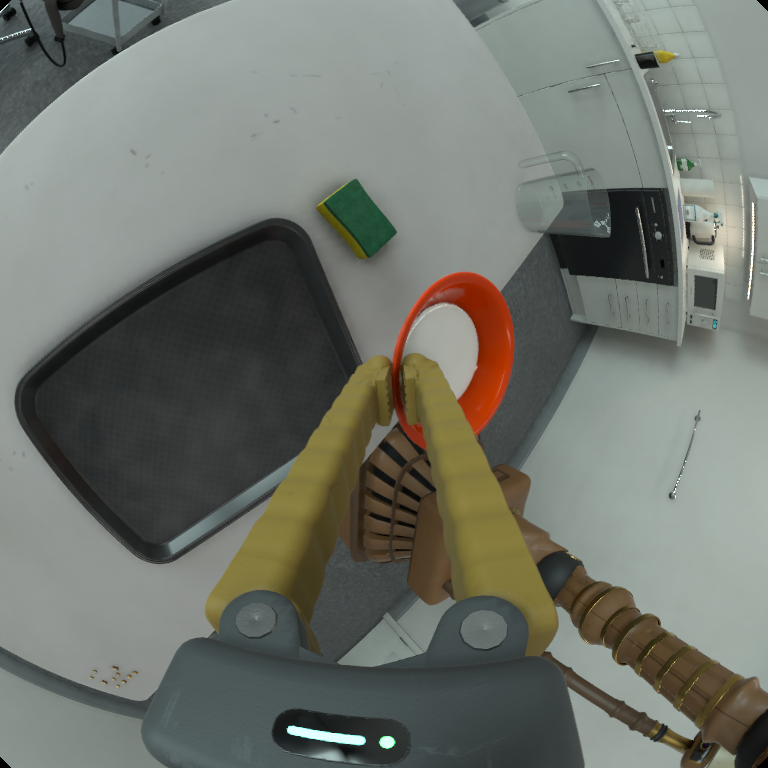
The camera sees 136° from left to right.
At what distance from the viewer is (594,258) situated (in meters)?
1.597

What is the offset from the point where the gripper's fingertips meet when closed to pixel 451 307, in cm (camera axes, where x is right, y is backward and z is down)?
(4.9, -4.0, -6.7)

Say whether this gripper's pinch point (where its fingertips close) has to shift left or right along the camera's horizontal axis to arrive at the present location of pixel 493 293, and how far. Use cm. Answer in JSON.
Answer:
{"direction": "right", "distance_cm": 8.5}

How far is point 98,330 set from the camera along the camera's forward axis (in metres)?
0.210

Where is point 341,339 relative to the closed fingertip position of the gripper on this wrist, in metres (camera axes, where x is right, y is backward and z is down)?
(-0.057, -0.117, -0.049)

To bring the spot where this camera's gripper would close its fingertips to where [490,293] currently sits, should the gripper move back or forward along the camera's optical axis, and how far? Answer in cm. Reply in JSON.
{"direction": "forward", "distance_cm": 3.0}

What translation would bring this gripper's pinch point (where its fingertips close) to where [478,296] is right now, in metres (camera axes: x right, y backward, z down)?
(0.073, -0.036, -0.077)

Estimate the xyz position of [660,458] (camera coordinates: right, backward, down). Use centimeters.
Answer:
(171.5, -144.7, 46.2)

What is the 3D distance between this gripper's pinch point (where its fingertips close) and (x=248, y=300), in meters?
0.178

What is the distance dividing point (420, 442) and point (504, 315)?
0.142 meters

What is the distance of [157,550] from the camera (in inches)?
11.00

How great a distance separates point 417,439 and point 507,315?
14.4 cm

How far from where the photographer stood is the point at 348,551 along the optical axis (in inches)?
58.44

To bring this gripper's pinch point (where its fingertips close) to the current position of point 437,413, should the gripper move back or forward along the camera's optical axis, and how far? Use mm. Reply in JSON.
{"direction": "back", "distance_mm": 86}

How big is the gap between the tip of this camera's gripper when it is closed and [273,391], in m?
0.163

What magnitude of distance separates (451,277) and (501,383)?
0.130m

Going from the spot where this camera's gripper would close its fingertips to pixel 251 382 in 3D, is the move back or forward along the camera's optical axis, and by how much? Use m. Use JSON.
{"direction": "forward", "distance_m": 0.083}

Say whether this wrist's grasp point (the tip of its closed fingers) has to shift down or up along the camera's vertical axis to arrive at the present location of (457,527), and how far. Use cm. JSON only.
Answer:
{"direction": "down", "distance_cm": 4.0}

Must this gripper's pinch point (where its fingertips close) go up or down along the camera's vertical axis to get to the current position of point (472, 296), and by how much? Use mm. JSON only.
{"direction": "up", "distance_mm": 77}

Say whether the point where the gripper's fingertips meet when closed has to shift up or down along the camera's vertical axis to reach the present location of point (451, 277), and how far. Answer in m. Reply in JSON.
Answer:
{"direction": "up", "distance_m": 0.079}
